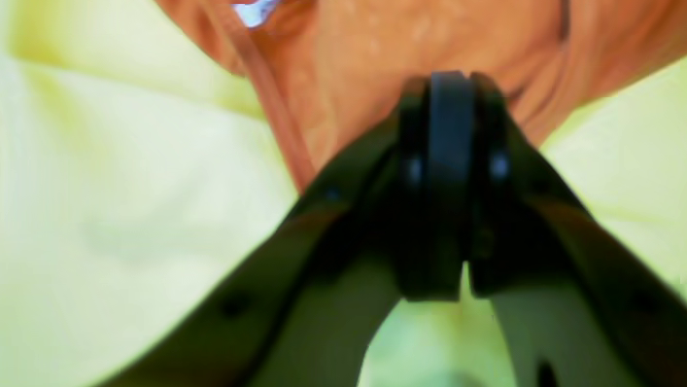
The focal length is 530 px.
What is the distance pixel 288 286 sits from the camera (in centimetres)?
7.0

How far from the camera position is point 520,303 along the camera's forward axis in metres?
0.089

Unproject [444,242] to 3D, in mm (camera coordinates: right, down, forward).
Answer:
(19, 9, 99)

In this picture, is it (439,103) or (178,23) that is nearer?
(439,103)

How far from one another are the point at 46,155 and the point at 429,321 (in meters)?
0.159

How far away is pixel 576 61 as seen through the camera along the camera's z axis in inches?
6.99

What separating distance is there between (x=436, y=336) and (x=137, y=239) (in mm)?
121

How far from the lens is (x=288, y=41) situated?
0.636 feet

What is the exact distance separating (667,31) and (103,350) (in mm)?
248

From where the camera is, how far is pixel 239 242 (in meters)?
0.216

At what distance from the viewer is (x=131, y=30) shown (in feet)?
0.685

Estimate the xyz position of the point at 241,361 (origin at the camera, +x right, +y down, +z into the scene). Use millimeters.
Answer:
(-10, 17, 61)

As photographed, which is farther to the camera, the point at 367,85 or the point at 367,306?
the point at 367,85

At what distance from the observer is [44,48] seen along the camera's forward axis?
215 mm

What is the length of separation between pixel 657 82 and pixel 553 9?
4.9 cm

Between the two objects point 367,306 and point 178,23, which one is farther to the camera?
point 178,23

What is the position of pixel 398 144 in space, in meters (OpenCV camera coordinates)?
(0.011, -0.009, 0.098)

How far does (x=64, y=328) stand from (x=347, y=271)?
0.184m

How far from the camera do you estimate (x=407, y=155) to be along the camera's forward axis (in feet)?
0.317

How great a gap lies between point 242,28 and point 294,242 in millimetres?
130

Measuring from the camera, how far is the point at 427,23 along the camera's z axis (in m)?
0.186
